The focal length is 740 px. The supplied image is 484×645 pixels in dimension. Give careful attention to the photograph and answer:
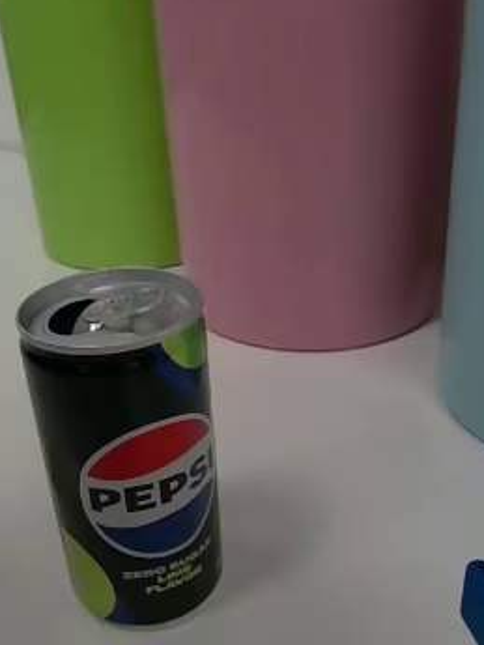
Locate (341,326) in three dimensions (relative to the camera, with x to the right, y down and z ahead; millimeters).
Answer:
(50, 3, 378)

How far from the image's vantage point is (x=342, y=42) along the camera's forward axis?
317 mm

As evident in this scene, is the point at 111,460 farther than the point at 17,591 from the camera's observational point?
No

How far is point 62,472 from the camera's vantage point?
20.1 cm

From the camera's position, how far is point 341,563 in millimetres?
250

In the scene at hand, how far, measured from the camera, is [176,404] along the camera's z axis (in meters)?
0.195

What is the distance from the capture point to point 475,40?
0.887ft

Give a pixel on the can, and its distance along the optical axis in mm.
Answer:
(126, 447), 193 mm

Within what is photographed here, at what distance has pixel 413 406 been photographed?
33.6 cm

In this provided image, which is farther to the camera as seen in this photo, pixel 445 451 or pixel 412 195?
pixel 412 195

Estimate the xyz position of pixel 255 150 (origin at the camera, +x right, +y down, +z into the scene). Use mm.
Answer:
(5, -77, 342)

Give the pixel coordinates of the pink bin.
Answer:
(309, 81)

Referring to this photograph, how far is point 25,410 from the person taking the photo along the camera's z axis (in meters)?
0.346

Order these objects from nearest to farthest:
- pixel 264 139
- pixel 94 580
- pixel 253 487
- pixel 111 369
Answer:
pixel 111 369
pixel 94 580
pixel 253 487
pixel 264 139

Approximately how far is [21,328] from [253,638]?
118mm

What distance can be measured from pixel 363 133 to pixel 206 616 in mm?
216

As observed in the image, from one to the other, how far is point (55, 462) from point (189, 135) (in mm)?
208

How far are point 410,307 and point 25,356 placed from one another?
0.806 ft

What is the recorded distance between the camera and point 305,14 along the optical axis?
31.2 centimetres
